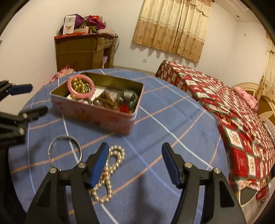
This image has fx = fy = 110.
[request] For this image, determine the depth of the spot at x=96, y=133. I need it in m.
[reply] About 0.186 meters.
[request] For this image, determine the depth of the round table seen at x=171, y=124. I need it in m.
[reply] About 0.244 meters.
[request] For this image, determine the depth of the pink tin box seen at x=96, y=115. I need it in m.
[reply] About 0.181 meters.
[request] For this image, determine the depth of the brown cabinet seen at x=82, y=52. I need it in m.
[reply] About 0.938 meters.
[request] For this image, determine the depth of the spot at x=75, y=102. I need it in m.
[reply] About 0.172 meters.
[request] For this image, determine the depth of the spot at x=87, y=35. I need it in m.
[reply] About 0.797 meters.
